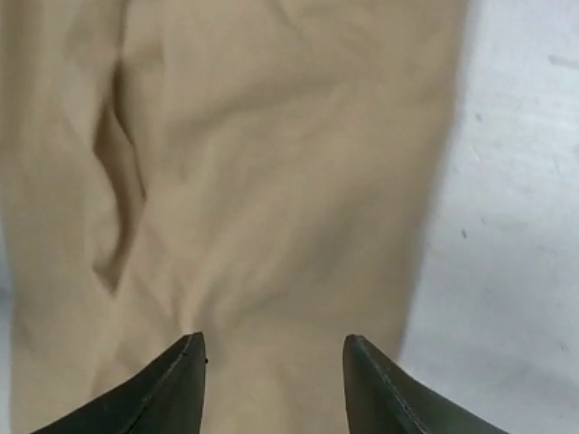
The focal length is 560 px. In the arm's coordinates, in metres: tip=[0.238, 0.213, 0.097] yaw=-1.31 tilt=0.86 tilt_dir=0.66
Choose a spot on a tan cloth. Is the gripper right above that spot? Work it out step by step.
Tan cloth: pixel (221, 107)
Where the gripper would land: (360, 306)
Gap right in the image ≈ -0.057 m
Gap up in the image ≈ 0.081 m
Image right, in the arm's axes = (cos(yaw), sin(yaw)) = (cos(-1.31), sin(-1.31)) = (0.258, -0.966)
Image up, in the arm's axes = (-sin(yaw), cos(yaw)) = (0.966, 0.258)
Move = gap right × image right + gap up × image up = -0.057 × (0.258, -0.966) + 0.081 × (0.966, 0.258) = (0.064, 0.076) m
Goal = tip + move = (0.238, 0.213) + (0.064, 0.076) = (0.302, 0.289) m
Length of the move = √(0.064² + 0.076²) = 0.099 m
Lined up (within 0.02 m)? 0.099 ≥ 0.02, so no
